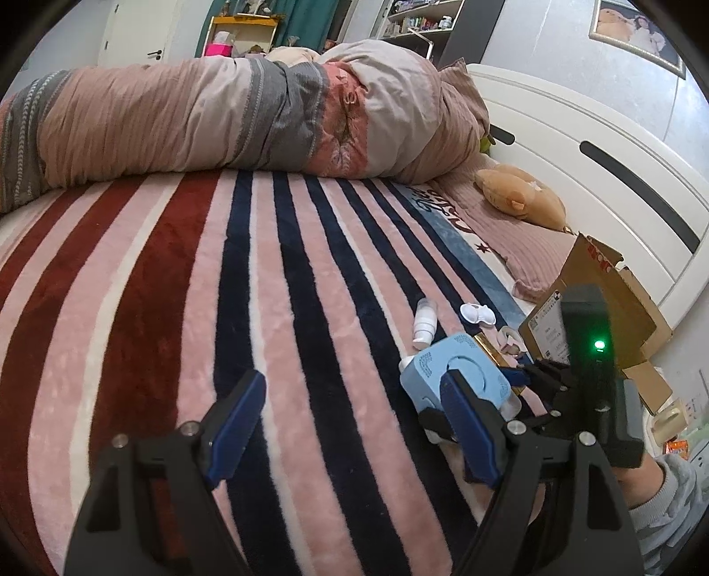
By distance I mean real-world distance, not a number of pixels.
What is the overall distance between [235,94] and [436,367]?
0.498m

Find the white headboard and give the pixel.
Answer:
[597,155]

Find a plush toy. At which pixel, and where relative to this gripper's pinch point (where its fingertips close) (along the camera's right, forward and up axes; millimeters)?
(519,200), offset (359, 352, 252)

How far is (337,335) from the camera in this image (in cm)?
25.2

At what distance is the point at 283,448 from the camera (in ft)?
0.536

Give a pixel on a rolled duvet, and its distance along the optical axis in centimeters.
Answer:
[221,119], 34.3 centimeters

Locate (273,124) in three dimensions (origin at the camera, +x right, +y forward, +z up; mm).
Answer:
(-142, 394, 312)

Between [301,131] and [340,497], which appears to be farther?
[301,131]

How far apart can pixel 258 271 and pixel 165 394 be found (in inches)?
6.47

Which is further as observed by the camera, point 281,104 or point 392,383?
point 281,104

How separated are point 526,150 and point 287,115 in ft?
2.940

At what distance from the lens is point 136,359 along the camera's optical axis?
0.164 metres

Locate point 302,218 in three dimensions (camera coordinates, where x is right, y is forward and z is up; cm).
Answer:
(-7.7, 39.4, 12.4)

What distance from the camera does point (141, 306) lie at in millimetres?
197

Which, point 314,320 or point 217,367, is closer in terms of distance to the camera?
point 217,367

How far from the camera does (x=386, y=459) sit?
17.8cm

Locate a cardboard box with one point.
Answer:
(620, 305)

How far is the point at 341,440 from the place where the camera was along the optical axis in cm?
18.1

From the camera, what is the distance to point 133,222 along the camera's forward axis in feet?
0.889

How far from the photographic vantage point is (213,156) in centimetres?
39.3
